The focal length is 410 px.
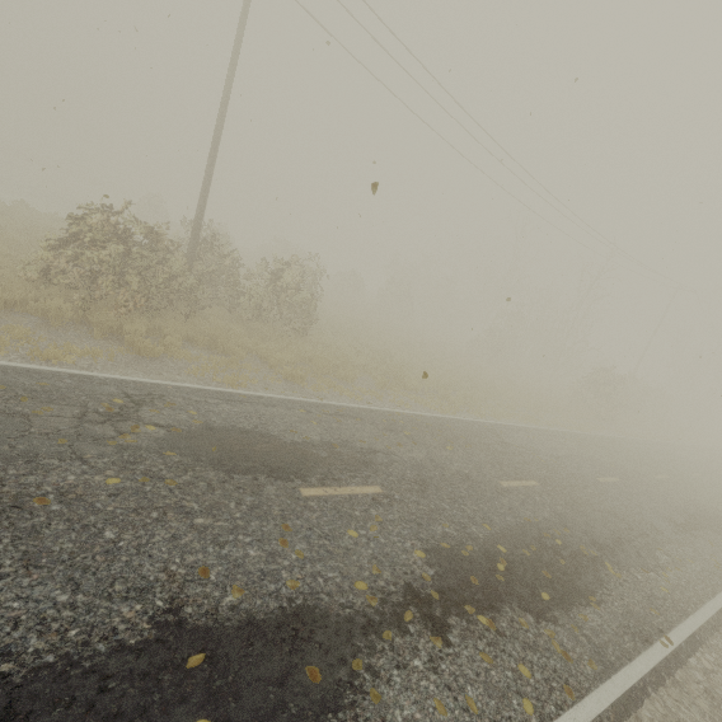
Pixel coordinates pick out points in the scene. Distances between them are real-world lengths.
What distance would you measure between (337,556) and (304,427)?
3.41m

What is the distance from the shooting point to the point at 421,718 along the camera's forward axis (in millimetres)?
3479

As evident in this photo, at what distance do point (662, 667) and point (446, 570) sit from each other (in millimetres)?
3197

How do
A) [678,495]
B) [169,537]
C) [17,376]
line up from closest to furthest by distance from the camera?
1. [169,537]
2. [17,376]
3. [678,495]

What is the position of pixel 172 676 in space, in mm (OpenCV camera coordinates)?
(-1425, 2399, 3110)

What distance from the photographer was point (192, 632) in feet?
11.4

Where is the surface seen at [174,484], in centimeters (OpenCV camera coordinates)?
(-227, 153, 506)

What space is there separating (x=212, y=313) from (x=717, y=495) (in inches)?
811

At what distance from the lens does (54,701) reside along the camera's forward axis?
2.74 meters

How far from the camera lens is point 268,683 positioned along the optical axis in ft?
10.8

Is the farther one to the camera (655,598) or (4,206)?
(4,206)

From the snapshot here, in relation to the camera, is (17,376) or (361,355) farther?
(361,355)

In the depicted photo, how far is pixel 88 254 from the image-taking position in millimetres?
9398

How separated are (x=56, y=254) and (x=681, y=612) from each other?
15.0 m

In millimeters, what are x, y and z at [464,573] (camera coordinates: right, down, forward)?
(1426, 2917, 5471)

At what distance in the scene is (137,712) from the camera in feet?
9.31

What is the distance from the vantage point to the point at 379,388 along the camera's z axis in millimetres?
13521

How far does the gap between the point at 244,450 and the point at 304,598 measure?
2763 mm

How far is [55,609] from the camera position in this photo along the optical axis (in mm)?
3264

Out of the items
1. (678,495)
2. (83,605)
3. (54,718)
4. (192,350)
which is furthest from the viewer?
(678,495)

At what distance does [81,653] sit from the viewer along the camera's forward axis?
9.99 ft

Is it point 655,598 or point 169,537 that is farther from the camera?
point 655,598
